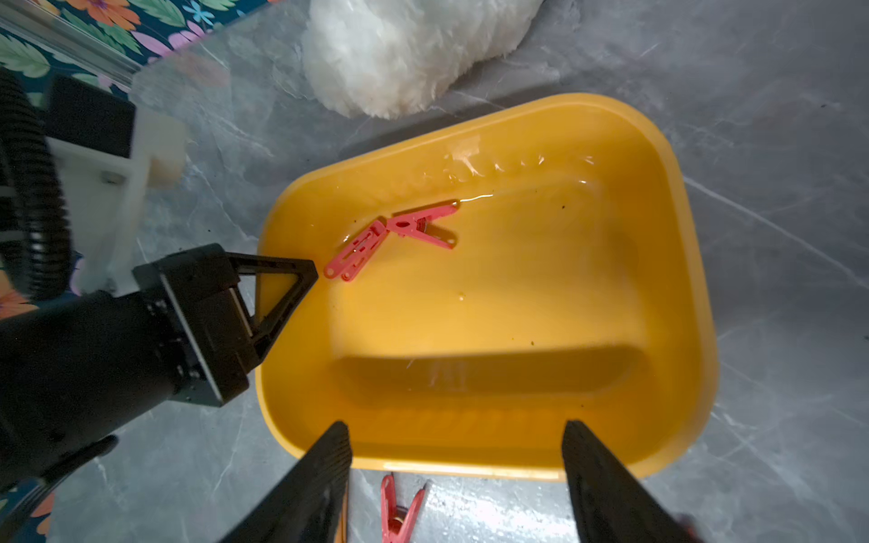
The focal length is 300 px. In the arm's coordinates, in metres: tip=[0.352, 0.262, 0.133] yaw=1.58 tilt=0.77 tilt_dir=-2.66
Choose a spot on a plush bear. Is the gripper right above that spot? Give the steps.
Plush bear: pixel (399, 50)
Going straight down, the gripper lands at: (517, 384)
Gap right in the picture ≈ -0.038 m
Gap up in the picture ≈ 0.169 m
Picture right, in the arm's axes = (cos(yaw), sin(yaw)) = (cos(1.58), sin(1.58)) = (-0.009, 1.000)
Picture up, in the arm's axes = (-sin(yaw), cos(yaw)) = (-1.000, -0.009)
Move = gap right × picture right + gap up × picture up = -0.038 × (-0.009, 1.000) + 0.169 × (-1.000, -0.009) = (-0.169, -0.040) m
New position = tip + move = (0.352, 0.262) + (-0.169, -0.040) = (0.183, 0.222) m
Distance to move = √((-0.169)² + (-0.040)²) = 0.174 m
Lined up (within 0.02 m)? 0.174 ≥ 0.02, so no
